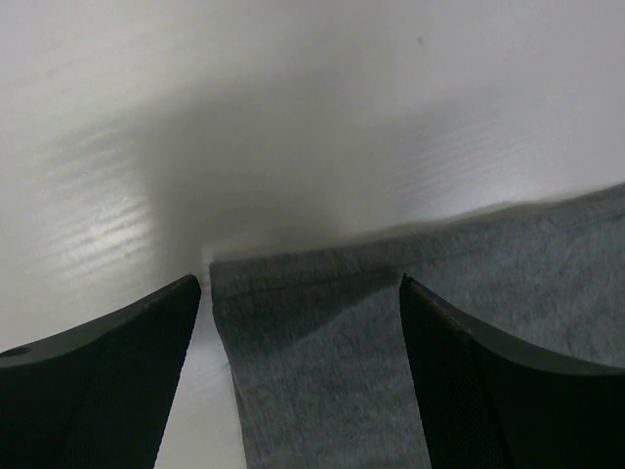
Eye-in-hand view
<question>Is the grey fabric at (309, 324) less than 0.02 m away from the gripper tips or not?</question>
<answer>no</answer>
